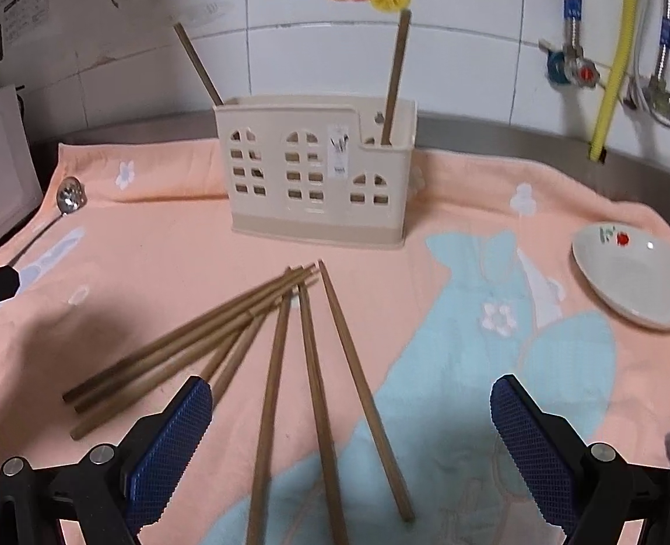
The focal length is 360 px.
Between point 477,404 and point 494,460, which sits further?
point 477,404

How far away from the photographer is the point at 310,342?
0.256 m

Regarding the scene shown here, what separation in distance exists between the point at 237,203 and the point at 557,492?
1.221 feet

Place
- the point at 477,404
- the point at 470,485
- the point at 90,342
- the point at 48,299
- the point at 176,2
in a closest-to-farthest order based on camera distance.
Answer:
the point at 470,485 < the point at 477,404 < the point at 90,342 < the point at 48,299 < the point at 176,2

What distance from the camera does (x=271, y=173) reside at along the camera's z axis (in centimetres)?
33.7

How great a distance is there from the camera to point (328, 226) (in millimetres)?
358

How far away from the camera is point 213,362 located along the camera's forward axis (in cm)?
24.5

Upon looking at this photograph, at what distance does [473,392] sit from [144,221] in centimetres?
42.5

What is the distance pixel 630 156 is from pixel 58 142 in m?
0.913

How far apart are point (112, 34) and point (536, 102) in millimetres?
604

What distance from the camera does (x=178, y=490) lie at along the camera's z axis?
167mm

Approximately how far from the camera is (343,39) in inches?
14.12

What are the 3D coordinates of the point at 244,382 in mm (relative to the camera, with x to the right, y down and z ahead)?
(-63, 75, 234)

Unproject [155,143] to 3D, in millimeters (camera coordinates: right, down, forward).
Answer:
(-261, -187, 449)

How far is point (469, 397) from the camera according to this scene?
0.714 feet

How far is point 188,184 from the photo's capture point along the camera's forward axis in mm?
445

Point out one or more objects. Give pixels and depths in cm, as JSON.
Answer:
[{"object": "white saucer", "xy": [642, 280], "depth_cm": 29.4}, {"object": "slotted metal spoon", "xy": [69, 199], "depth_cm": 46.7}, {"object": "beige utensil holder", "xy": [318, 170], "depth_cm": 32.2}]

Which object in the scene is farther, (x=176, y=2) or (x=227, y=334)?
(x=176, y=2)
